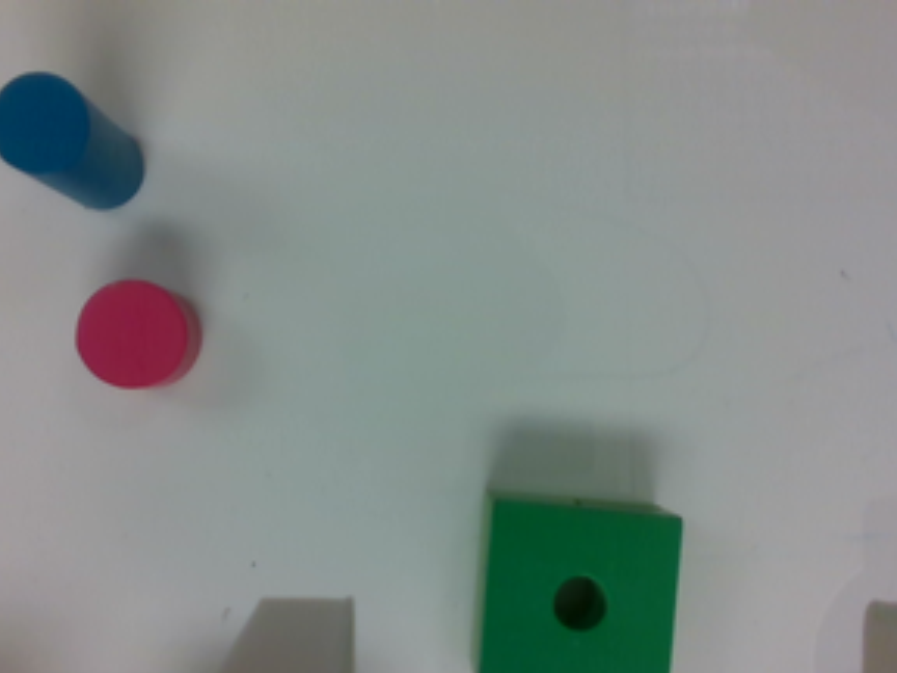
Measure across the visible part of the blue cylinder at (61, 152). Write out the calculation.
True span ≈ 2.5 cm
Edge pixels: (46, 181), (88, 104)
Span in the image = √((88 − 46)² + (181 − 104)²) = 88 px
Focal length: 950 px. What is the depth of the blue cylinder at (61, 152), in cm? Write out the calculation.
Distance from the camera = focal length × true span / span in the image = 950 × 2.5 / 88 = 27.0 cm
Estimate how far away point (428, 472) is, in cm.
33.1
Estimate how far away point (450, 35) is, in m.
0.33
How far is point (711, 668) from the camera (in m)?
0.33
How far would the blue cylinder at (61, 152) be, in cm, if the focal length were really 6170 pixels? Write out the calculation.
Distance from the camera = focal length × true span / span in the image = 6170 × 2.5 / 88 = 175.3 cm
